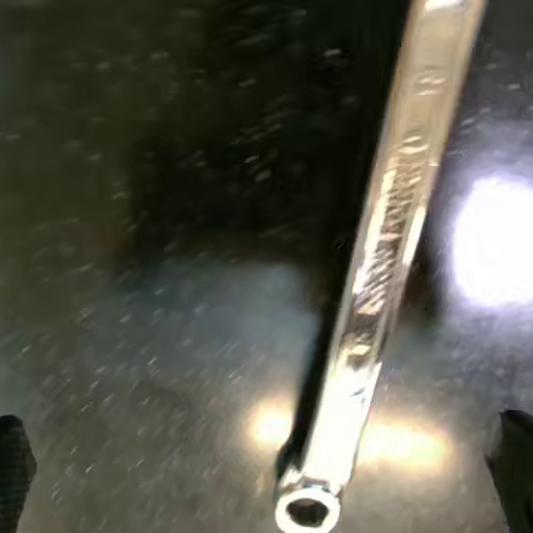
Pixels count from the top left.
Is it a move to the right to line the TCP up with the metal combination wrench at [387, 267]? Yes.
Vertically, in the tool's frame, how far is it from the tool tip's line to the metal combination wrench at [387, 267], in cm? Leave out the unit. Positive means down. -2.7
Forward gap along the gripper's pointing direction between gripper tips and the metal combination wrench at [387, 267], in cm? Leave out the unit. 2.9
